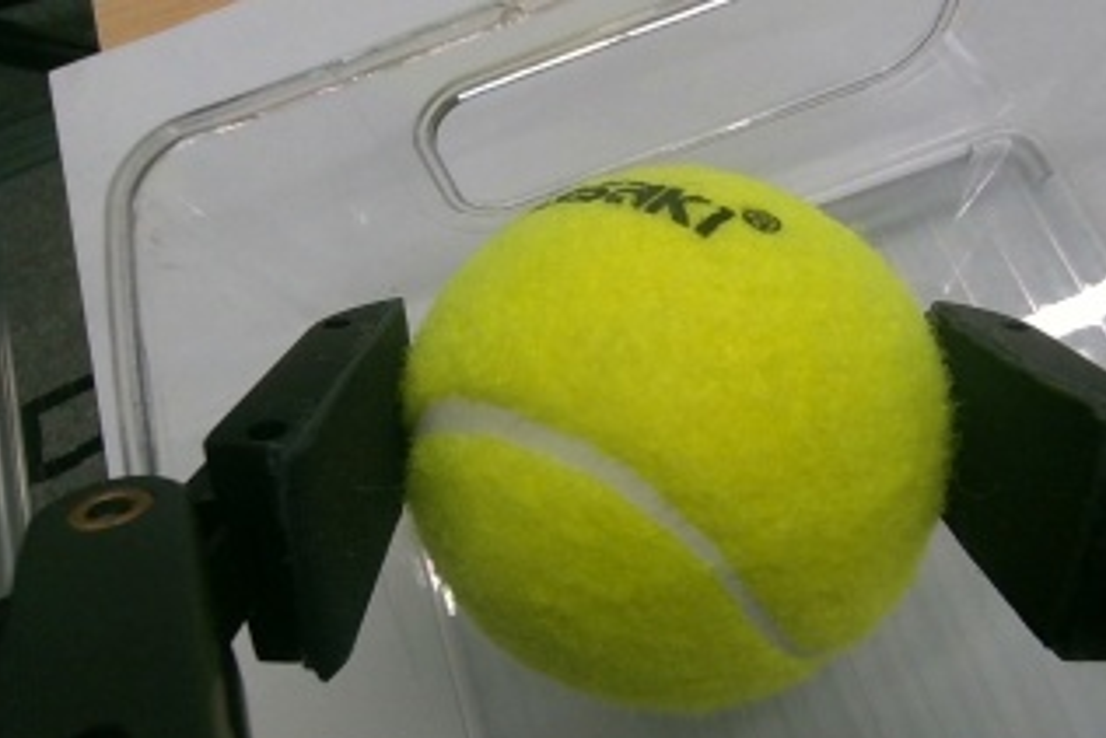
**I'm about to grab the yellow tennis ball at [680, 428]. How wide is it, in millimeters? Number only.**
66

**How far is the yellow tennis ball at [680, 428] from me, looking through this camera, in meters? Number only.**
0.076

